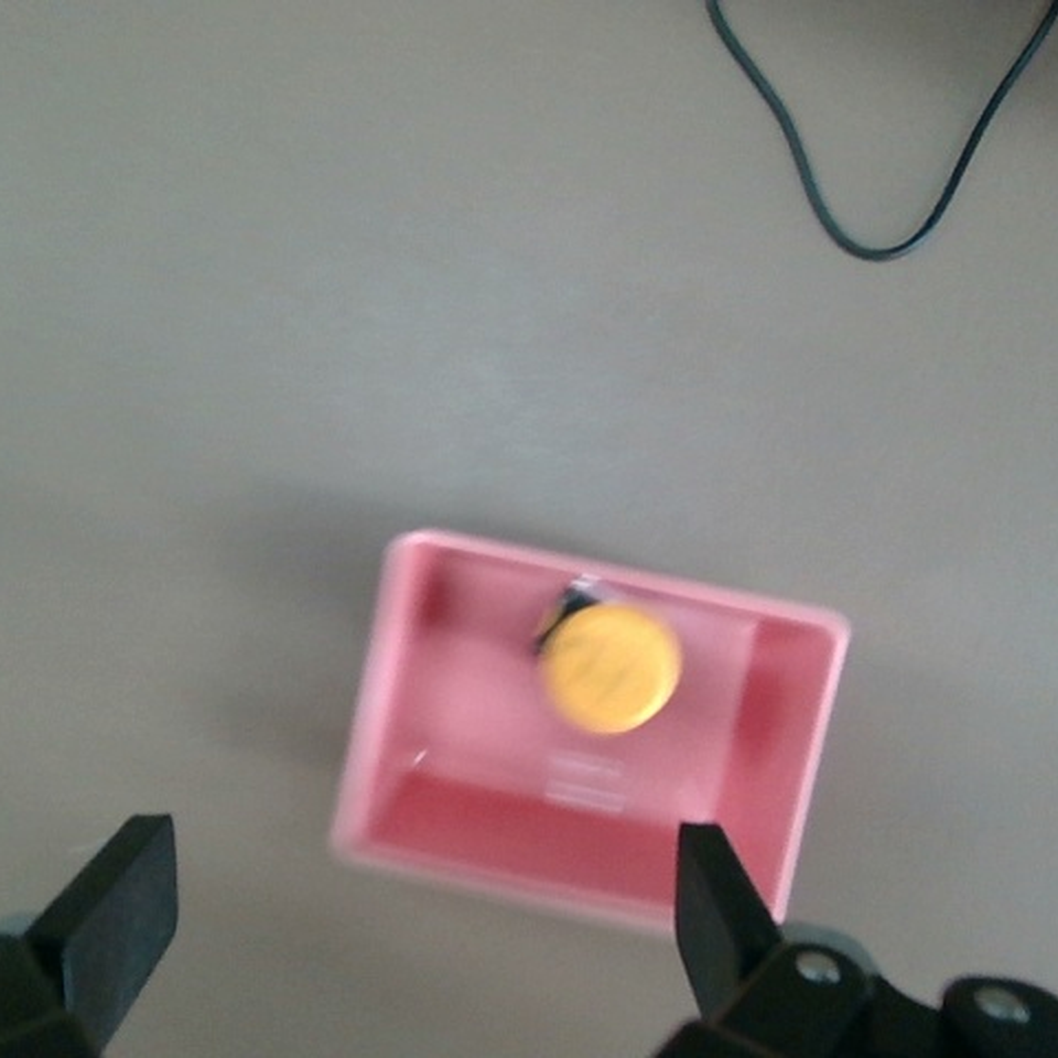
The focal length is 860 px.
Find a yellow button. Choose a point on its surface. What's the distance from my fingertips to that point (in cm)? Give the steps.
Where the fingertips would meet: at (434, 843), depth ≈ 16.4 cm
Yellow button: at (609, 662), depth ≈ 25.5 cm
Forward = object depth − fingertip depth = 25.5 − 16.4 = 9.1 cm
Right of the fingertips ≈ 4.6 cm
Down from the fingertips ≈ -2.1 cm
Total distance = √(forward² + right² + down²) = √(9.1² + 4.6² + (-2.1)²) = 10.4 cm
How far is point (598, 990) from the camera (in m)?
0.346
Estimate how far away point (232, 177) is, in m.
0.335
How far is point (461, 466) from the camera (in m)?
0.337
